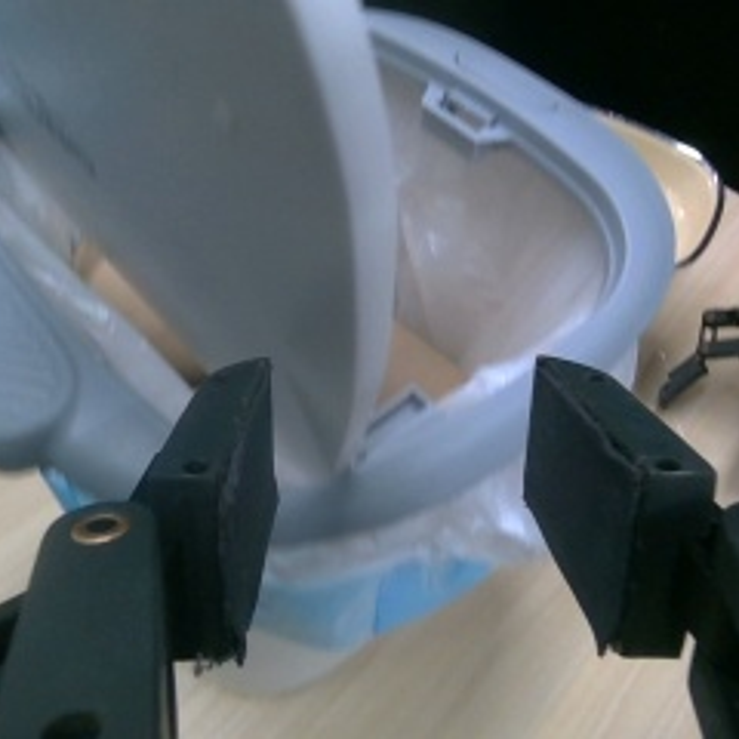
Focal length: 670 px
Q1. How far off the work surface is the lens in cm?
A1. 37.5

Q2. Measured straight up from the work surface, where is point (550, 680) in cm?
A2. 0.0

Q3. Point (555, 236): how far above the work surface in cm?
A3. 22.4

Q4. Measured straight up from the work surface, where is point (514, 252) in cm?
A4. 20.5

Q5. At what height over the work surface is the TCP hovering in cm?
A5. 27.9

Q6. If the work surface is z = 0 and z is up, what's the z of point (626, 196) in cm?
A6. 24.9

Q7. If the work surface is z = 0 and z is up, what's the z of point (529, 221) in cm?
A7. 22.0

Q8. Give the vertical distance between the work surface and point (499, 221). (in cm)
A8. 21.2

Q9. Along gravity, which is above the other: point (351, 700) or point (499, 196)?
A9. point (499, 196)

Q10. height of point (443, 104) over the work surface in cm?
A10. 23.9

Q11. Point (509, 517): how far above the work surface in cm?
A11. 22.2

